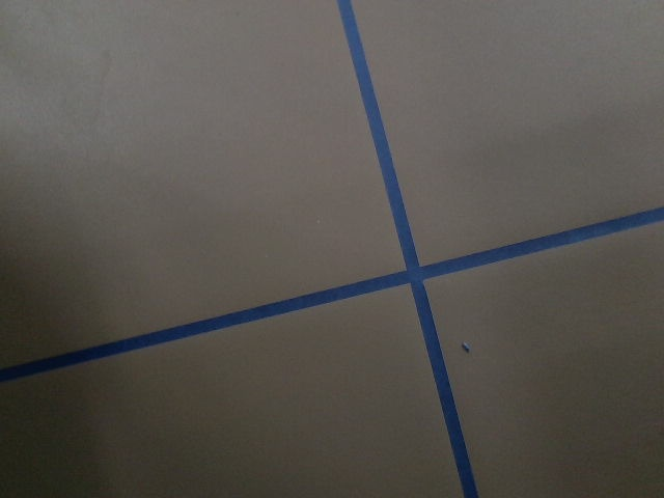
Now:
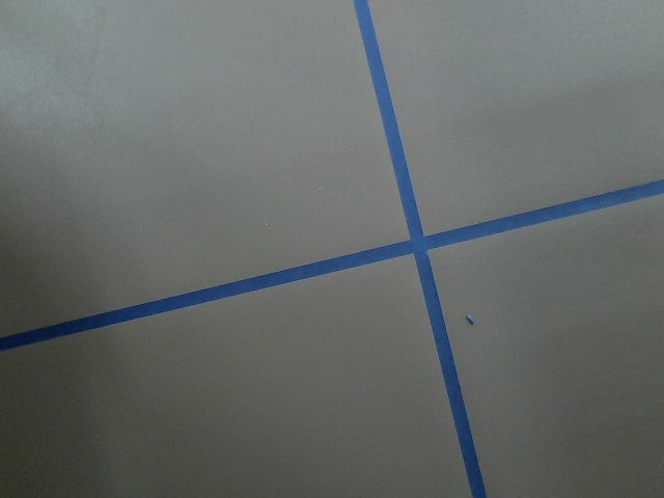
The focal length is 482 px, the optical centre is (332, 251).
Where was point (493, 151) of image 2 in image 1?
[485, 184]
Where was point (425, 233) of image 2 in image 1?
[421, 264]
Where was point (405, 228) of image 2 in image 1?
[401, 259]
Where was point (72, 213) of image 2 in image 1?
[78, 247]
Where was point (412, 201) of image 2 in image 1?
[407, 233]
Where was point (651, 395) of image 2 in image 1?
[644, 420]
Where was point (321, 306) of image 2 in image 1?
[320, 336]
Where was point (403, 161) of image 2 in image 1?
[397, 194]
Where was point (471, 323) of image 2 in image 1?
[467, 350]
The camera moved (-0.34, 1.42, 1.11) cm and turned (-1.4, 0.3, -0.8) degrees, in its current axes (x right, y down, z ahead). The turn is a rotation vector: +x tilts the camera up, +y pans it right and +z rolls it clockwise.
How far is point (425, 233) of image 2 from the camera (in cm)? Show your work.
Match in image 1: (421, 264)
Lens distortion: small
With the camera's turn undone = (421, 264) rotated by (1.4, -0.3, 0.8) degrees = (418, 253)
Disparity in y = 253 - 233 = 20 px
Pixels from centre = 253 - 251 = 2 px
Depth = (focal length · move down - pixels from centre · move ahead) / disparity = (482 · 1.42 - 2 · 1.11) / 20 = (684.44 - 2.22) / 20 = 682.22 / 20 = 34.1 cm
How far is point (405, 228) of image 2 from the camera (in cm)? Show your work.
Match in image 1: (401, 259)
Lens distortion: small
With the camera's turn undone = (401, 259) rotated by (1.4, -0.3, 0.8) degrees = (398, 248)
Disparity in y = 248 - 228 = 20 px
Pixels from centre = 248 - 251 = -3 px
Depth = (focal length · move down - pixels from centre · move ahead) / disparity = (482 · 1.42 - (-3) · 1.11) / 20 = (684.44 - (-3.33)) / 20 = 687.77 / 20 = 34.4 cm
